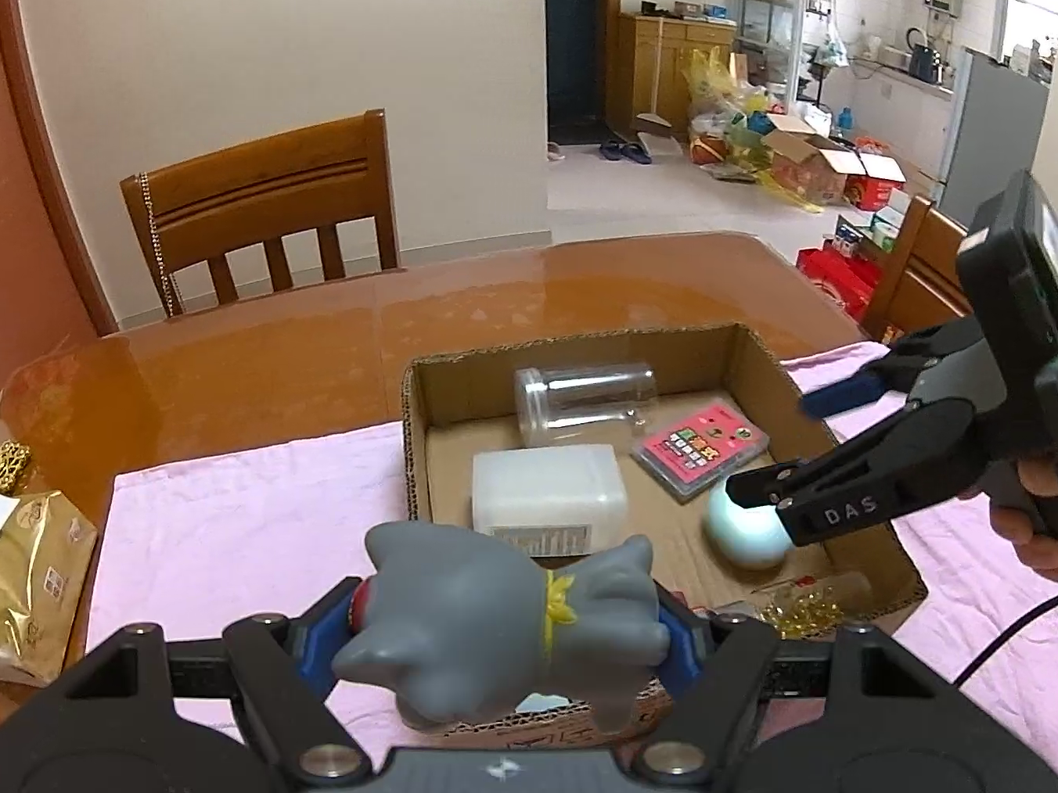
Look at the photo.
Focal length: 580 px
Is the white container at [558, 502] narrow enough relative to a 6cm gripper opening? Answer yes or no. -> no
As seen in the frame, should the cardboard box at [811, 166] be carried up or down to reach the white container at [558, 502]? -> down
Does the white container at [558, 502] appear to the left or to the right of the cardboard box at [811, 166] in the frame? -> left
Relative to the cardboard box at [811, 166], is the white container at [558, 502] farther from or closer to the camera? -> closer
